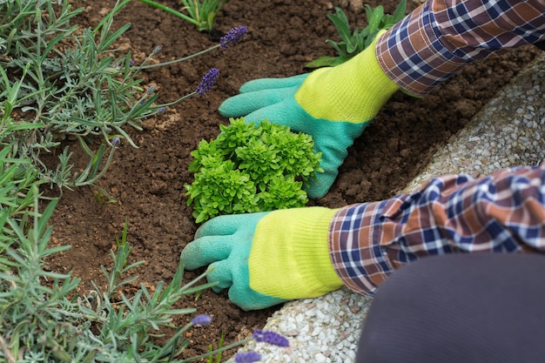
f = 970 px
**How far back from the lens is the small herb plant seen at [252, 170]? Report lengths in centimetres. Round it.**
115 cm

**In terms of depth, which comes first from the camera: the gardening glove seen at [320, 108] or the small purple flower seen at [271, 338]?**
the small purple flower

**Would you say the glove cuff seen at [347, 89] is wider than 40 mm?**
yes

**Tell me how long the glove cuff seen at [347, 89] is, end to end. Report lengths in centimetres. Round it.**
11 cm

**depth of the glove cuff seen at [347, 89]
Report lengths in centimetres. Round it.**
117 cm

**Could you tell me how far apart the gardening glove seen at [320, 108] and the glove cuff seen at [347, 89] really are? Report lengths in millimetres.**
41 mm

